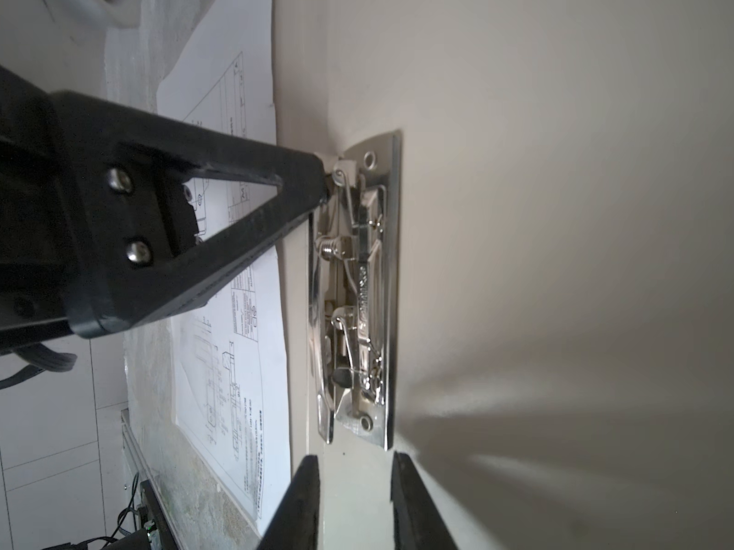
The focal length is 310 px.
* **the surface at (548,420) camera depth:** 7.6 cm
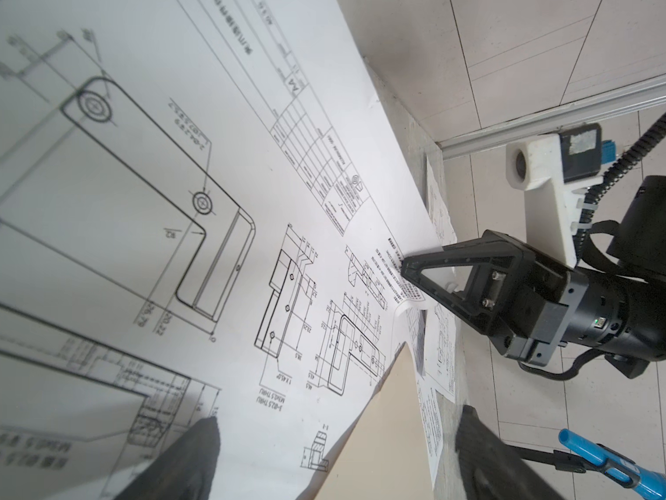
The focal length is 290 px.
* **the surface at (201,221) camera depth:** 10.4 cm
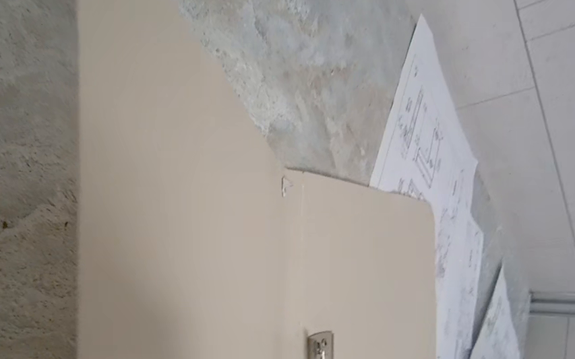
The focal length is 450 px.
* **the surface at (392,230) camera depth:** 42.9 cm
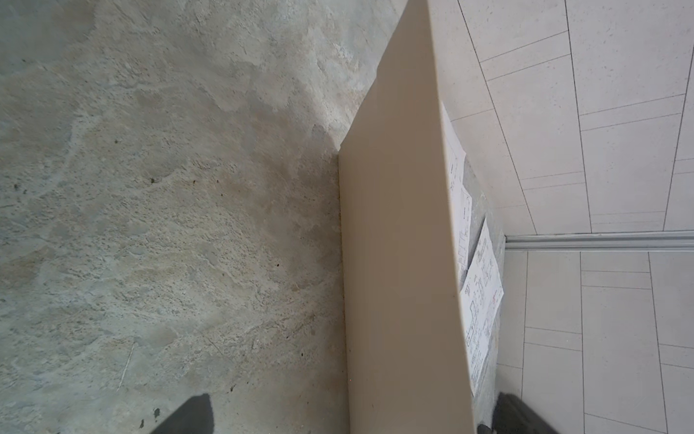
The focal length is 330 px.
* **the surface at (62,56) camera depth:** 17.1 cm
